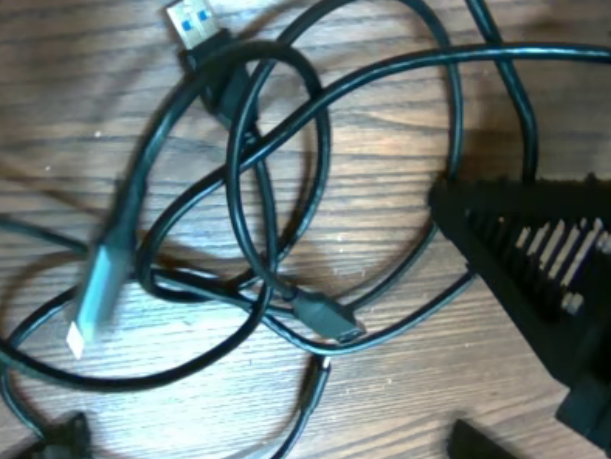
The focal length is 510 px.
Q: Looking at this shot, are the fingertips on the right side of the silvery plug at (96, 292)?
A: yes
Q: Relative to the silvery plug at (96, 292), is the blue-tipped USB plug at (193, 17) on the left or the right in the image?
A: right
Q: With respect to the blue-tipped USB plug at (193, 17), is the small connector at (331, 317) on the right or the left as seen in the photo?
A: right
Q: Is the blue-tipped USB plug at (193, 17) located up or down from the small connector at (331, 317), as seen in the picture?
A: up
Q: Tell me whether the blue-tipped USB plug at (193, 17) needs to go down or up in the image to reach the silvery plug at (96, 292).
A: down
